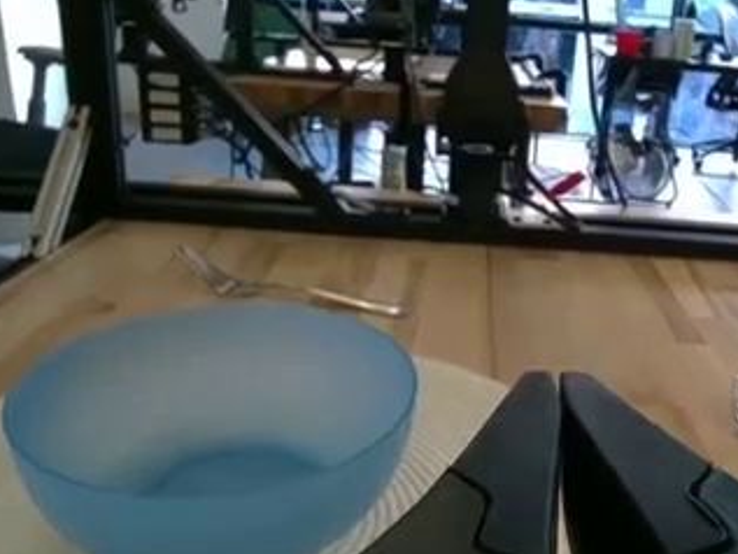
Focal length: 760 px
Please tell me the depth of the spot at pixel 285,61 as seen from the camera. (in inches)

81.4 inches.

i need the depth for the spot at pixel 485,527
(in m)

0.063 meters.

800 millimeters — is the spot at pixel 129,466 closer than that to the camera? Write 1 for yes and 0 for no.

1

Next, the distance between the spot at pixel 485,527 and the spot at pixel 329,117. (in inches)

70.0 inches.

